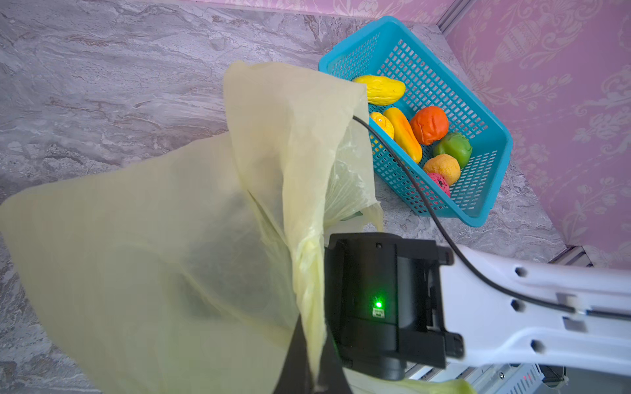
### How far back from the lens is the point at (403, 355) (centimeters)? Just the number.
13.1

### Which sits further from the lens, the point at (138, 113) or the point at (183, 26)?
point at (183, 26)

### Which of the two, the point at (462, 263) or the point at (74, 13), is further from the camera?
point at (74, 13)

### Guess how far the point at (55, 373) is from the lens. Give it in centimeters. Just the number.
22.7

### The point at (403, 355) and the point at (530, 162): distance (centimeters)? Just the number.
77.6

